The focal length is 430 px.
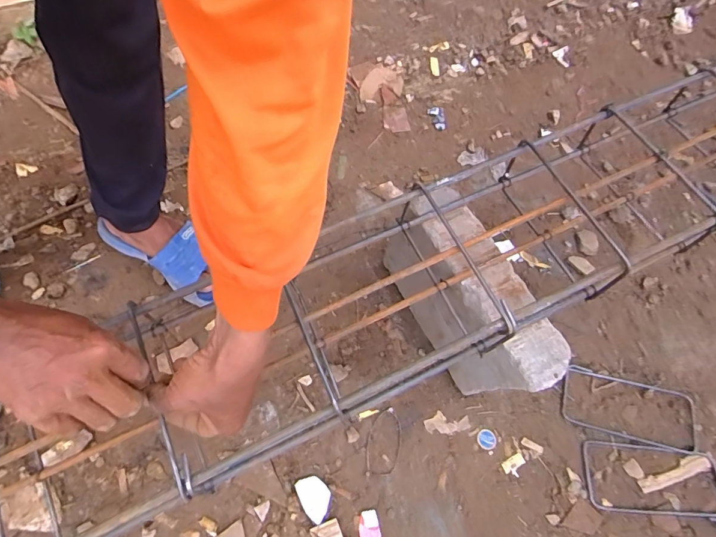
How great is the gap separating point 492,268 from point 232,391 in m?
0.363

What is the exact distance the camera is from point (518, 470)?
63.7cm

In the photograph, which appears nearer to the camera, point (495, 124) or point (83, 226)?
point (83, 226)

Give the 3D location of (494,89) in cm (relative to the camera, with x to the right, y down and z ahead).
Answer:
(30.1, -39.9, 99.0)

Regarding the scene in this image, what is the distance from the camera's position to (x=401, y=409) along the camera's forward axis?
652mm

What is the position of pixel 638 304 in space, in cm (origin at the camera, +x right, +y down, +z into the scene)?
(48.5, 6.2, 79.0)

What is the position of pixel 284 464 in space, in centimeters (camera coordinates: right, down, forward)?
(-10.5, 27.7, 60.2)

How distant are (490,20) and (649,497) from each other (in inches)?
40.14

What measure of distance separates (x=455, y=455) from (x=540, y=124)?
700 mm

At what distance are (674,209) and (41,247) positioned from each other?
3.836 ft

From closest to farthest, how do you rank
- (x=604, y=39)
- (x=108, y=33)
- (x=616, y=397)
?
(x=108, y=33), (x=616, y=397), (x=604, y=39)

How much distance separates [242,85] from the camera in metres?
0.213

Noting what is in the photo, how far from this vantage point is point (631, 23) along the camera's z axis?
111.1 centimetres

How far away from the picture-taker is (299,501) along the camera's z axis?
1.911 ft

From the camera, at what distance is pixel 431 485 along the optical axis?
0.613 metres

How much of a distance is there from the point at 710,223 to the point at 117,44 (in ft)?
2.181

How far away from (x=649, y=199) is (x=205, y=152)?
3.064 feet

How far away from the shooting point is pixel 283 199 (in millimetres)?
256

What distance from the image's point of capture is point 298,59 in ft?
0.685

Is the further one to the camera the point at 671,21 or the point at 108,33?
the point at 671,21

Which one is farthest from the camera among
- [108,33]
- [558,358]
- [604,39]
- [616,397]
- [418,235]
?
[604,39]

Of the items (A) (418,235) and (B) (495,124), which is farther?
(B) (495,124)

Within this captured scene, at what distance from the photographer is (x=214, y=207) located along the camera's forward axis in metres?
0.267
